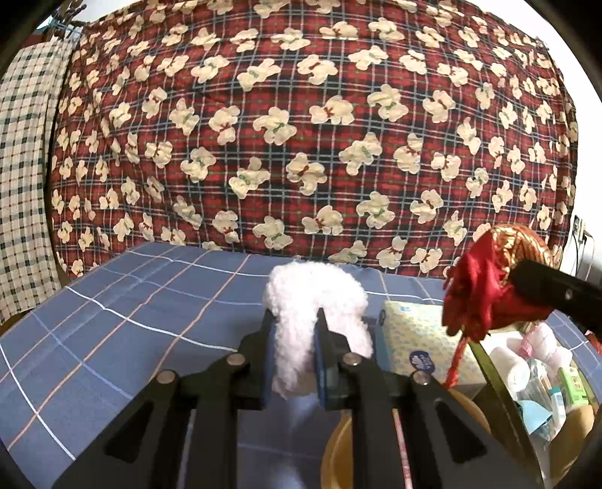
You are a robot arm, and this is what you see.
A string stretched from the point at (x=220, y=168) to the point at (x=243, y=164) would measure 4.7 centimeters.
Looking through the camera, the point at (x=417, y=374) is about 6.5 centimeters away.
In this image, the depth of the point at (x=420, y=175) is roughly 36.6 centimeters.
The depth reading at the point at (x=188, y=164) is 38.9 centimeters.
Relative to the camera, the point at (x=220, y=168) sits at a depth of 39.3 centimeters.
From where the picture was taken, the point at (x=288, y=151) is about 36.7 centimeters away.
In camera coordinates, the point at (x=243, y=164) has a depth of 38.7 centimeters.
